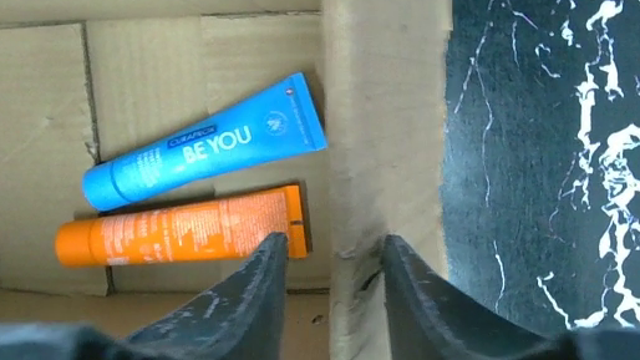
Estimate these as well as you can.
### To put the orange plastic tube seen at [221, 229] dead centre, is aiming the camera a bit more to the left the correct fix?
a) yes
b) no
a

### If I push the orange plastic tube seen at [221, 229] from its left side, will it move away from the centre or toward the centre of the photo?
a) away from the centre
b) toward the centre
b

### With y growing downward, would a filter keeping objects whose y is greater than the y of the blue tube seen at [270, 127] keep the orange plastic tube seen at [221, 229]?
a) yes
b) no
a

